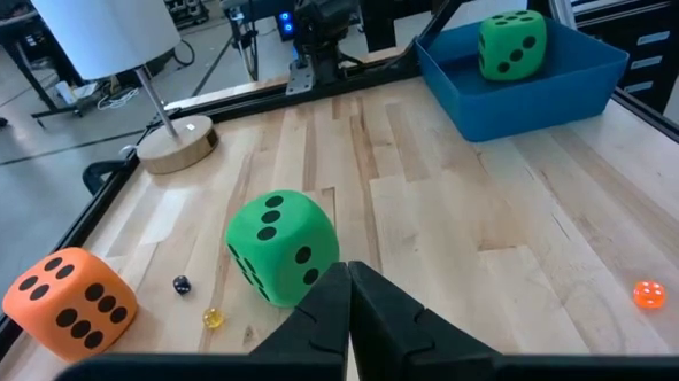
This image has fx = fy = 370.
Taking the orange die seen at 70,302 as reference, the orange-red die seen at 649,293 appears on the right side in the photo.
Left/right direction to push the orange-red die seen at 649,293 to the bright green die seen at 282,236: left.
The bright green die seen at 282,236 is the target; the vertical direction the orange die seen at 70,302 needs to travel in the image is up.
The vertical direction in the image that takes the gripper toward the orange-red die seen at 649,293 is down.
